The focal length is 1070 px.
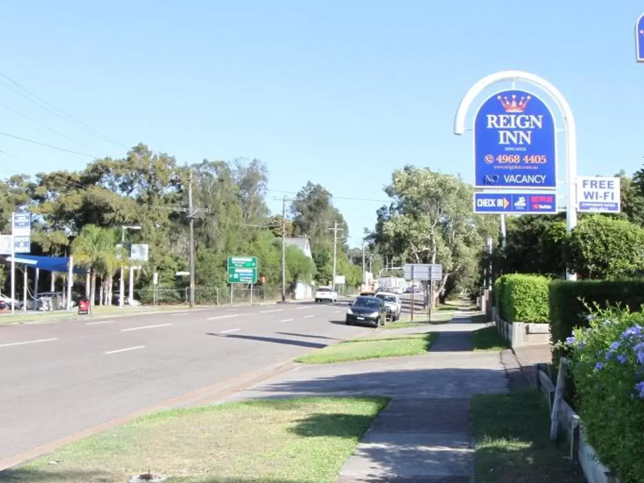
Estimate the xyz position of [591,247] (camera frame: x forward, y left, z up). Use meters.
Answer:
(26.38, -6.58, -0.16)

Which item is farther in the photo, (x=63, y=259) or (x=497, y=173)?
(x=63, y=259)

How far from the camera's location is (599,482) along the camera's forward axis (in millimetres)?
7388

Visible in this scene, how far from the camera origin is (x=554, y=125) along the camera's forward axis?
1958cm

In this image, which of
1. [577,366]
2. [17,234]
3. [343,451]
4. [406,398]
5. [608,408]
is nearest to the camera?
[608,408]

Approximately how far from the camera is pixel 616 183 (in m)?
24.2

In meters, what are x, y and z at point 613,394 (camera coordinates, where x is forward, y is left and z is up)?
(6.28, -1.71, -0.90)

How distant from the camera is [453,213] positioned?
252 feet

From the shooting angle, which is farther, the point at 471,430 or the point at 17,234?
the point at 17,234

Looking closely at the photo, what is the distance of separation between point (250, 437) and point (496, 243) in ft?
123

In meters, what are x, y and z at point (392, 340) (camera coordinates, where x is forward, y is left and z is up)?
(33.15, -2.18, -3.08)

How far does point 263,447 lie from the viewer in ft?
36.5

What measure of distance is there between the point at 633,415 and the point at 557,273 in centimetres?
2883

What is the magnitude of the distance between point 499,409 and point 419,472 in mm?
4389

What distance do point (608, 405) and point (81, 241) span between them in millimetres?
61108

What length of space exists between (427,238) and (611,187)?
51.6 meters

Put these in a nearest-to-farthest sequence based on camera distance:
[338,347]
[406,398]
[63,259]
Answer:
[406,398], [338,347], [63,259]

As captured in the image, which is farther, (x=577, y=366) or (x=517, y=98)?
(x=517, y=98)

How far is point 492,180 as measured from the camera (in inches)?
764

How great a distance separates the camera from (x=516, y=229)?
4137 cm

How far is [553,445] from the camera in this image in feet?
34.9

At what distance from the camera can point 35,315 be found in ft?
176

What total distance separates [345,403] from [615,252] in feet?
42.7
